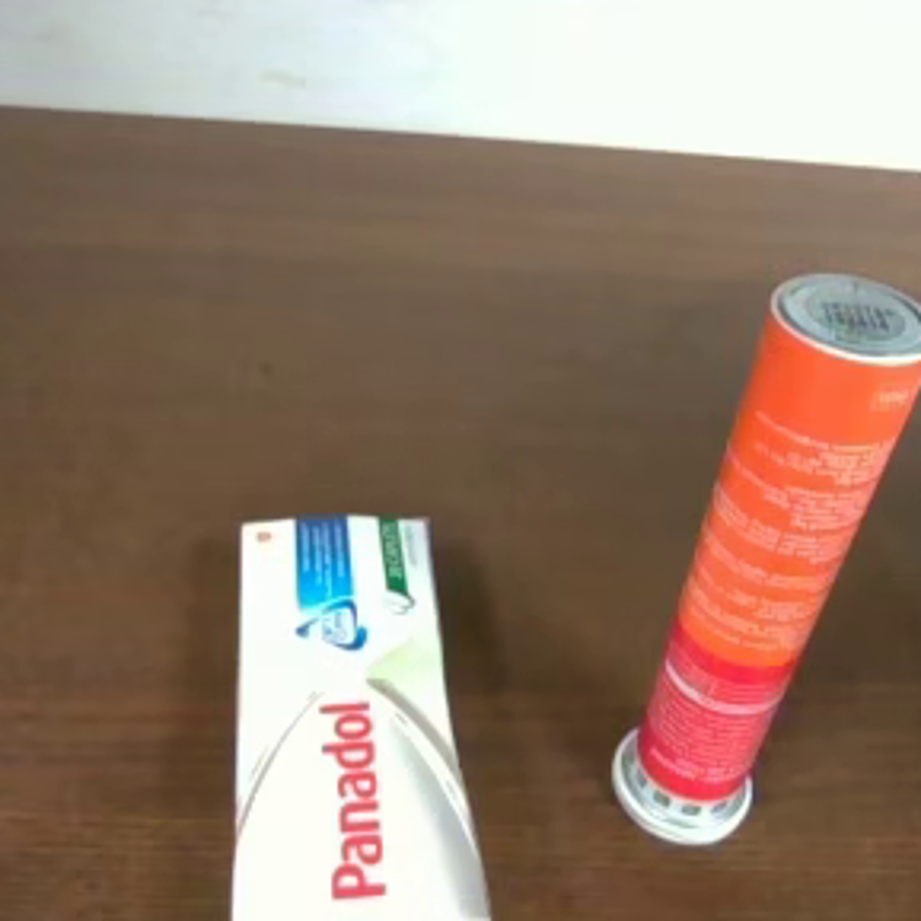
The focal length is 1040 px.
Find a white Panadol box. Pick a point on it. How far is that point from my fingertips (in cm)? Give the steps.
Where the fingertips would meet: pixel (451, 894), depth ≈ 9.5 cm
White Panadol box: pixel (355, 855), depth ≈ 21.0 cm
Forward = object depth - fingertip depth = 21.0 - 9.5 = 11.5 cm
Right of the fingertips ≈ -2.1 cm
Down from the fingertips ≈ 3.3 cm
Total distance = sqrt(forward^2 + right^2 + down^2) = sqrt(11.5^2 + (-2.1)^2 + 3.3^2) = 12.1 cm
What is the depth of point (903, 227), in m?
0.527
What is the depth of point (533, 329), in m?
0.422
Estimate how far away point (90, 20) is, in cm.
52.1
